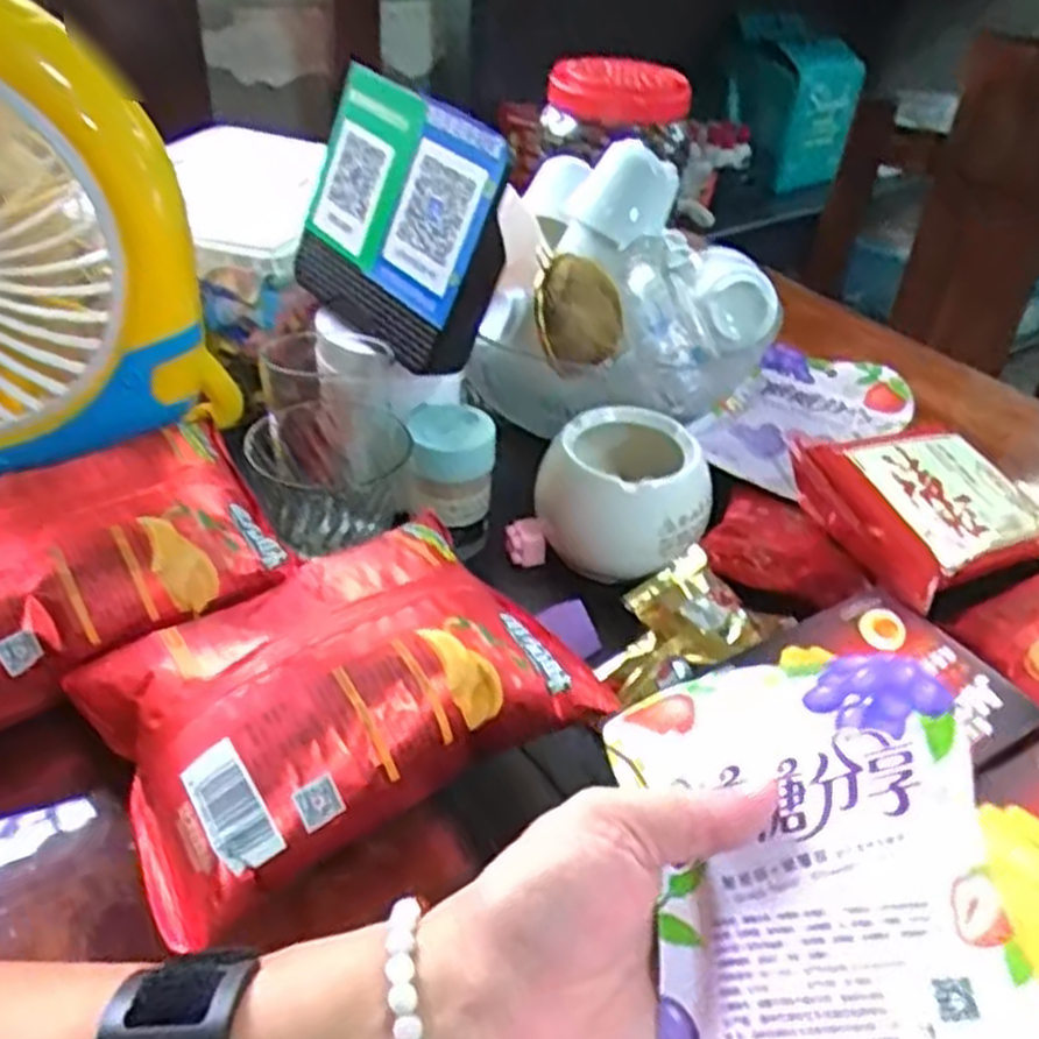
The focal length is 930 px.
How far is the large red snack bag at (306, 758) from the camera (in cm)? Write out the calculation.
Edges: (152, 918), (587, 665)
Actual span ≈ 20.3 cm
Span in pixels = √((587 - 152)² + (918 - 665)²) = 503 px
Depth = focal length · actual span / span in pixels = 930 · 20.3 / 503 = 37.5 cm
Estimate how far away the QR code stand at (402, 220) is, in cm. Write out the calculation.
Edges: (469, 114), (399, 362)
Actual span ≈ 13.7 cm
Span in pixels = √((469 - 399)² + (362 - 114)²) = 258 px
Depth = focal length · actual span / span in pixels = 930 · 13.7 / 258 = 49.4 cm
